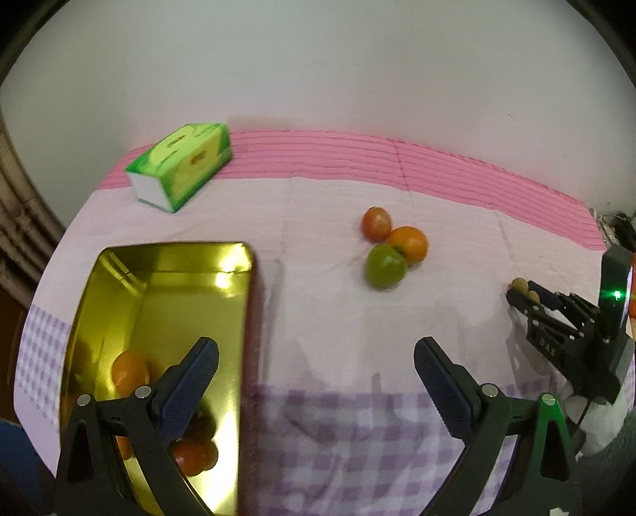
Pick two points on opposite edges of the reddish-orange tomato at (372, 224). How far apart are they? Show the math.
Physical size ≈ 3.0 cm
Opposite edges: (361, 224), (391, 224)
Size in the image = 391 - 361 = 30 px
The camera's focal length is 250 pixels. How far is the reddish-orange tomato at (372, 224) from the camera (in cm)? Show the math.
Distance from the camera = focal length × physical size / size in the image = 250 × 3.0 / 30 = 25.0 cm
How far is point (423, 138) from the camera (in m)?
0.358
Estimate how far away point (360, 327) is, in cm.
19.6
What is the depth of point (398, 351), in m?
0.185
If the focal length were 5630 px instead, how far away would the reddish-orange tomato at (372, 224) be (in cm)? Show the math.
Distance from the camera = focal length × physical size / size in the image = 5630 × 3.0 / 30 = 563.0 cm
